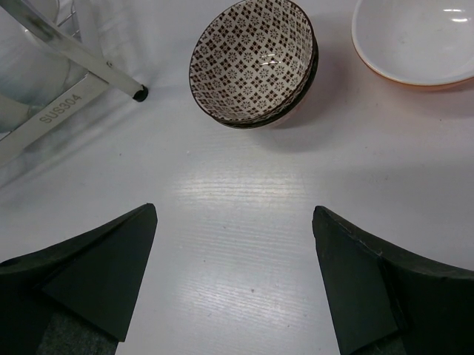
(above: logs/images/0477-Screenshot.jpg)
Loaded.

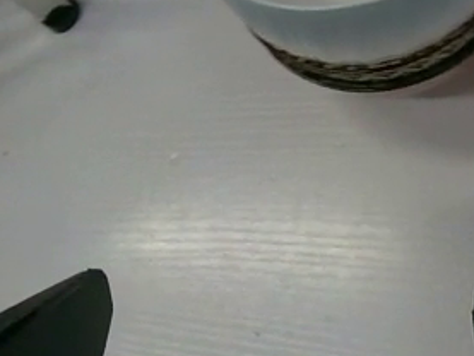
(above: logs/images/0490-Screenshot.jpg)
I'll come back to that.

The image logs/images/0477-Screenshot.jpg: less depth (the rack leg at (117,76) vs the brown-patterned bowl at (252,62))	brown-patterned bowl
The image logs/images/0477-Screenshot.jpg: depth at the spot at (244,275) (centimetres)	28.9
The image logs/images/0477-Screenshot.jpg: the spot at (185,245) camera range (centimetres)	32.2
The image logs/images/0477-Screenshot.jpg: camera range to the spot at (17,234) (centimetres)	44.5
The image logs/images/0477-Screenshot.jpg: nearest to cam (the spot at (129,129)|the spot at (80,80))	spot at (80,80)
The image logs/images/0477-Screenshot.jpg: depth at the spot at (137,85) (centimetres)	37.6
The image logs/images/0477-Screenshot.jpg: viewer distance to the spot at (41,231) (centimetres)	42.3
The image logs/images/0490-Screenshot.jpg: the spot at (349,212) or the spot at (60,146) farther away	spot at (60,146)
